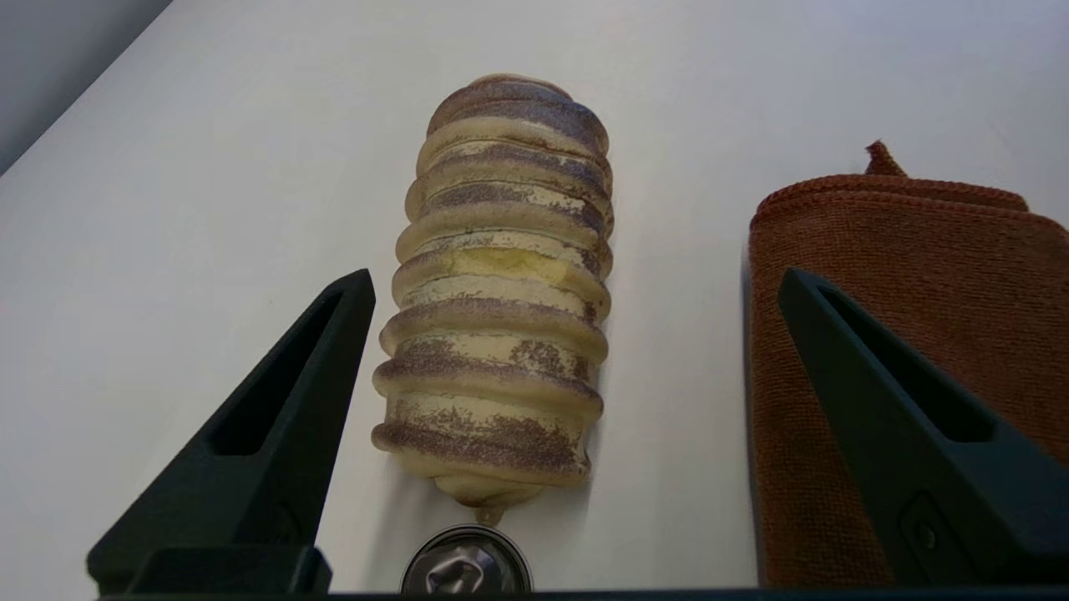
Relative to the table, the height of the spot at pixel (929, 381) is 9 centimeters.
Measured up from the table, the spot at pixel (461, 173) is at 5 centimeters.
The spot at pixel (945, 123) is 0 centimeters above the table.
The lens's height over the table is 17 centimeters.
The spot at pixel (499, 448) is 4 centimeters above the table.
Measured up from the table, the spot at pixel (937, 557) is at 9 centimeters.
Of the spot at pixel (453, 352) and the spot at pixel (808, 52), the spot at pixel (453, 352) is higher.
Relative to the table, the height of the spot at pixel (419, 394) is 4 centimeters.
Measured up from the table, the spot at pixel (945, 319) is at 4 centimeters.
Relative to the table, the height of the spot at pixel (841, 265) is 4 centimeters.
